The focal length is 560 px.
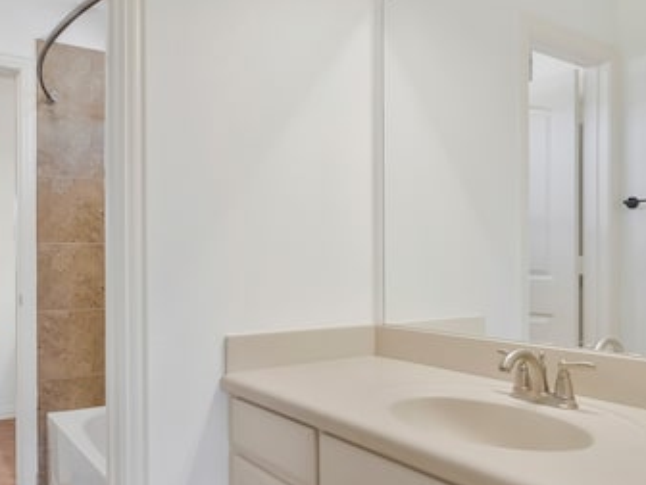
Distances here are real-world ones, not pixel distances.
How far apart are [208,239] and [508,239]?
902 millimetres

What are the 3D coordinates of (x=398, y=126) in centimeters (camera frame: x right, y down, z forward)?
(25, -39, 193)

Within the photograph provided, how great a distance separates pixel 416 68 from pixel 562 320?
3.09 ft

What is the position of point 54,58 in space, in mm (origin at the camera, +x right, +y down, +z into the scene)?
(-1387, -941, 2835)

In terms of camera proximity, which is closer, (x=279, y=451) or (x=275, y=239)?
(x=279, y=451)

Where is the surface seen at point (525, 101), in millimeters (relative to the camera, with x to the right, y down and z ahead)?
(591, -412, 1701)

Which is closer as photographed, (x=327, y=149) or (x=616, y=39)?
(x=616, y=39)

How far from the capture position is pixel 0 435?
11.4ft

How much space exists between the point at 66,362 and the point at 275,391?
1.93m

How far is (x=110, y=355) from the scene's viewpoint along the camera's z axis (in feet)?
4.71

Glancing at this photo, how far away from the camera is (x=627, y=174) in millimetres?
1424

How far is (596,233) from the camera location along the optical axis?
1499 mm

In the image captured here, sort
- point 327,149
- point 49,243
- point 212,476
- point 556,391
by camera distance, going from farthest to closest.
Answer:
point 49,243 > point 327,149 > point 212,476 > point 556,391

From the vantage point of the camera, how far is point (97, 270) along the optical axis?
2.93 meters

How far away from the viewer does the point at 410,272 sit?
6.15 ft

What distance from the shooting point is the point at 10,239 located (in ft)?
13.0

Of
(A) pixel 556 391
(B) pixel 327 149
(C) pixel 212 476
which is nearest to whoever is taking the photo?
(A) pixel 556 391

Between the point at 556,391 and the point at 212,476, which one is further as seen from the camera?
the point at 212,476

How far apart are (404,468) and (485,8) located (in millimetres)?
1401

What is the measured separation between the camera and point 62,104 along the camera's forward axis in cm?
285

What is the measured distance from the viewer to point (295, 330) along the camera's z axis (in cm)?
171

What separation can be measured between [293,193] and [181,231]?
39cm
